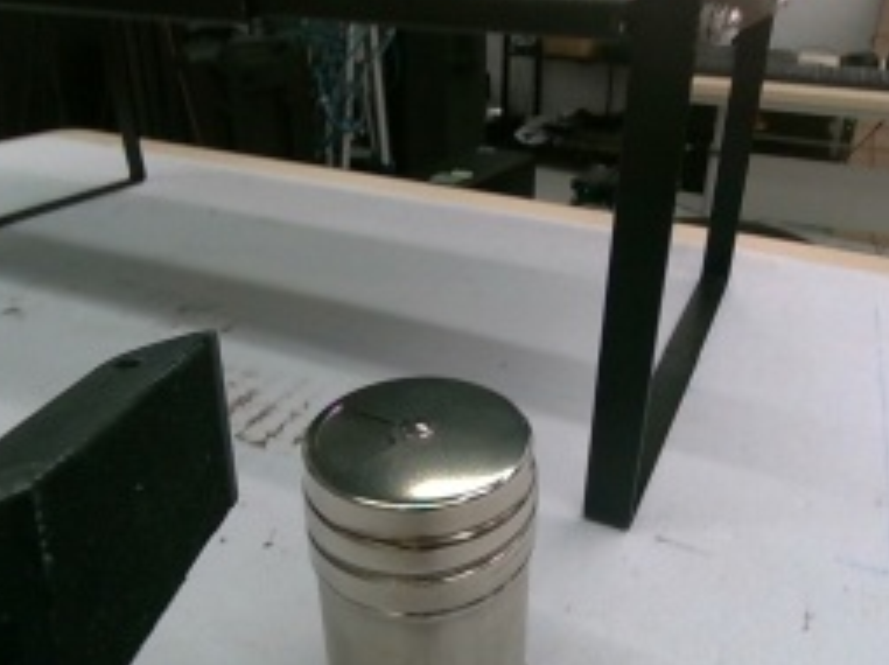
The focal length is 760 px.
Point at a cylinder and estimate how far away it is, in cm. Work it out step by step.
Location: (421, 554)
Edges: (309, 554), (530, 554)
Span in pixels = 530 - 309 = 221 px
Physical span: about 3.8 cm
Depth = focal length * physical span / span in pixels = 760 * 3.8 / 221 = 13.1 cm
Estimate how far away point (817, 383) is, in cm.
31.4
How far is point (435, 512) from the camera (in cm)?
11.7
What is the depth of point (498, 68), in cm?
328.6
